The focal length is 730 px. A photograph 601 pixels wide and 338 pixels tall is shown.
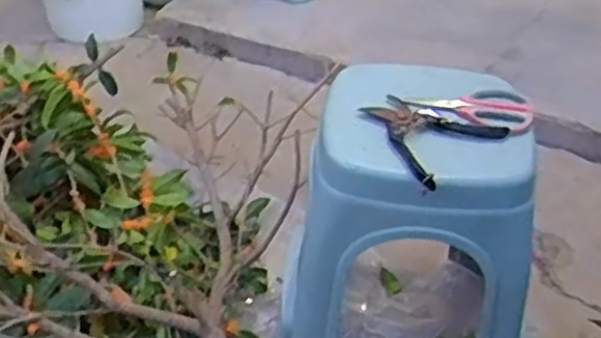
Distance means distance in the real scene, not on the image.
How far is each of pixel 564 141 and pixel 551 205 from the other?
0.236 metres

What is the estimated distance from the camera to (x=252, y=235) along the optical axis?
1.448 m

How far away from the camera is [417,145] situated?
0.892m

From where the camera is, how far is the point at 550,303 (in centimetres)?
134.0

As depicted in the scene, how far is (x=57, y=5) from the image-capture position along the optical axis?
2118 mm

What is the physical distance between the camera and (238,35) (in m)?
2.089

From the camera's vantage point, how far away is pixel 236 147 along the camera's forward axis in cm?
157.1

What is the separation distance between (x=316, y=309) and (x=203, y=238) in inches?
17.60

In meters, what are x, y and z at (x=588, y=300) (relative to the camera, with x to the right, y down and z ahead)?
(0.541, 0.247, 1.347)

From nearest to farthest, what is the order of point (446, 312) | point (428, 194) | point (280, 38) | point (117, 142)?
1. point (428, 194)
2. point (446, 312)
3. point (117, 142)
4. point (280, 38)

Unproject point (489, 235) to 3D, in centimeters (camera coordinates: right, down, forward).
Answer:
(23.6, 8.3, 89.9)

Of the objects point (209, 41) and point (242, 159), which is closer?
point (242, 159)

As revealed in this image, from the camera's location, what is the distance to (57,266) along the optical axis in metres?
1.090

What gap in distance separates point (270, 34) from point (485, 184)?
133.6 cm

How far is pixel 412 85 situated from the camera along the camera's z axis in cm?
100.1

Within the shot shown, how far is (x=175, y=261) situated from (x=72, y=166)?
12.33 inches

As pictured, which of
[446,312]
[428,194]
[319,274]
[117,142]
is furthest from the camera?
[117,142]

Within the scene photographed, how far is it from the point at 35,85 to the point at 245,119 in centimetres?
42.2

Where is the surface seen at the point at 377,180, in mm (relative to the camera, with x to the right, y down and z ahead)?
(92, 14, 867)

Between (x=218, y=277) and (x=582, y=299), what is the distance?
680mm

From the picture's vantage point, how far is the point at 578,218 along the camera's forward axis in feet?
5.151

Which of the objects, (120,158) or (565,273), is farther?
(120,158)

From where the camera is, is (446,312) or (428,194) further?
(446,312)
